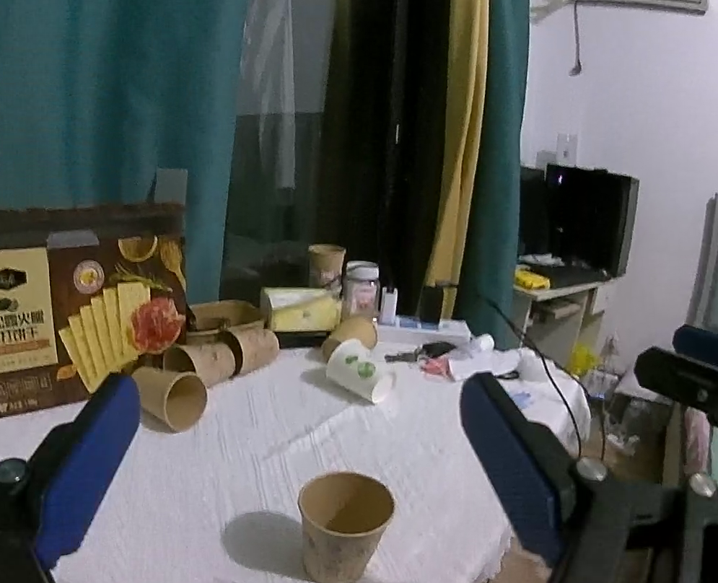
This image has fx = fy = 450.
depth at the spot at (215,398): 57.9 cm
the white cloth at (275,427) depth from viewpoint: 53.5 cm
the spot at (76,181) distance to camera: 54.7 cm
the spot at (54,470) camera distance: 6.7 cm
